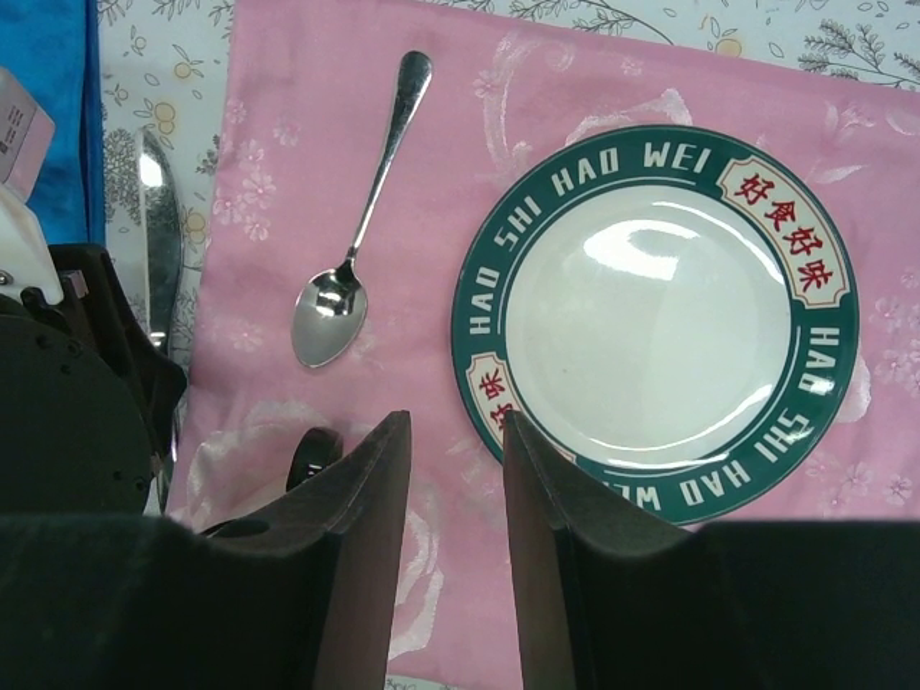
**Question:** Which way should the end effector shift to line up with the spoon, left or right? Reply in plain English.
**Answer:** left

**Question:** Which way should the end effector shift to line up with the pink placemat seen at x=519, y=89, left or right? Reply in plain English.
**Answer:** right

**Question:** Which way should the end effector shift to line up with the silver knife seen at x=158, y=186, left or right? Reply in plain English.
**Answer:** left

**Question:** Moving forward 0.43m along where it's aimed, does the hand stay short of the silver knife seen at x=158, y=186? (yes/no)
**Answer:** No.

